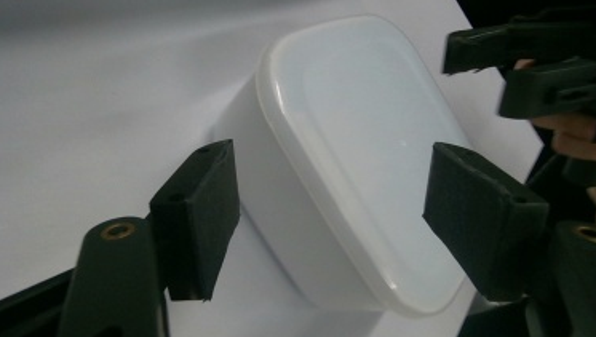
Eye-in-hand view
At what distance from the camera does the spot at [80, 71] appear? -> Approx. 14.5 centimetres
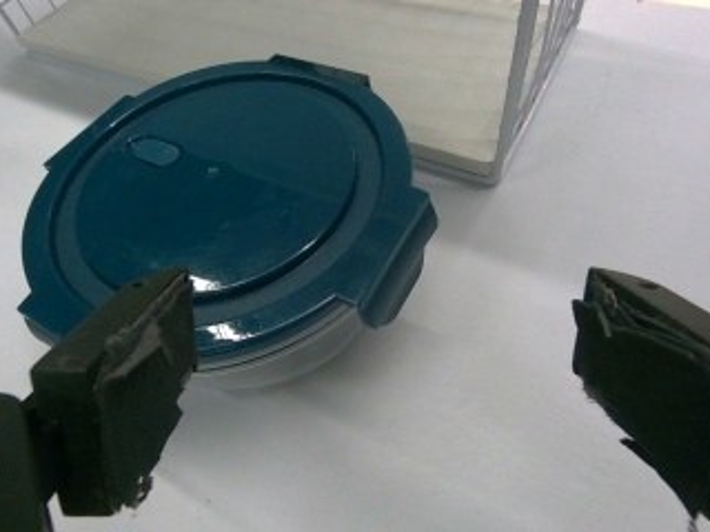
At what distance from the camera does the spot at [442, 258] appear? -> Approx. 23.6 centimetres
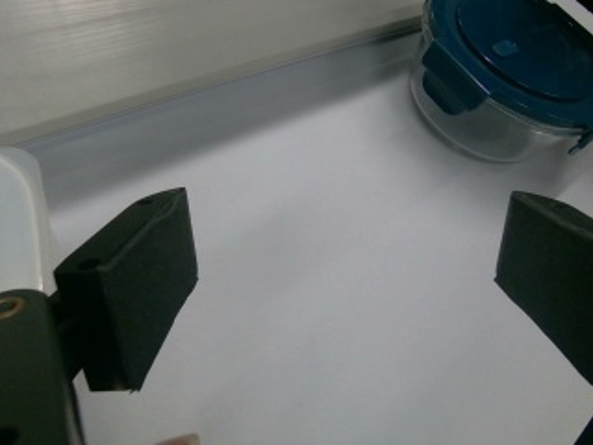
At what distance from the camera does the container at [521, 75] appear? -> Approx. 24.2 centimetres
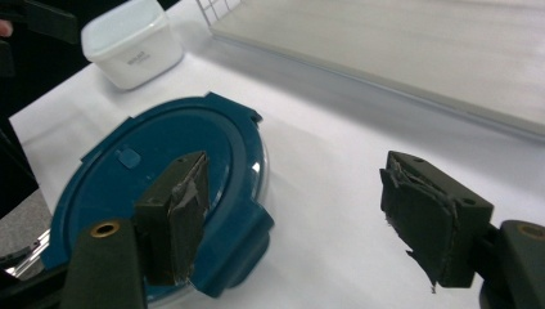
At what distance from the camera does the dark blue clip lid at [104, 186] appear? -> Approx. 18.6 centimetres
